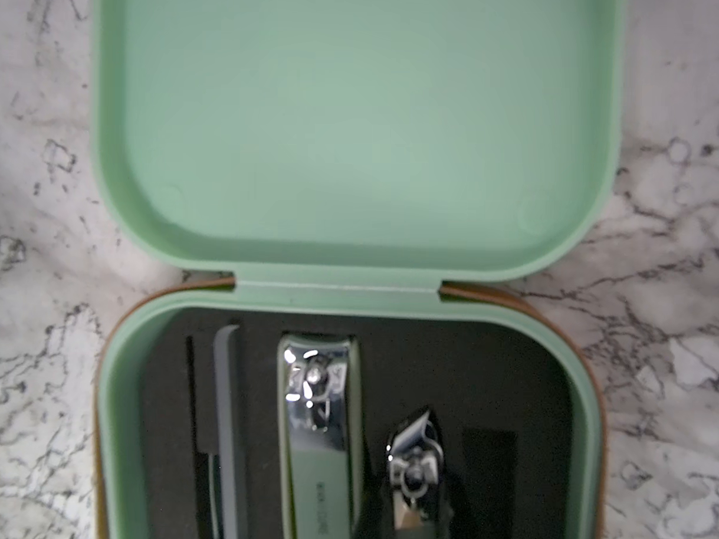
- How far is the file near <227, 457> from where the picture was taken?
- 3.9 inches
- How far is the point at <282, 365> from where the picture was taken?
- 3.6 inches
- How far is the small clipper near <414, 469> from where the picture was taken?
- 3.4 inches
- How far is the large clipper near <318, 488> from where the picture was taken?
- 3.7 inches
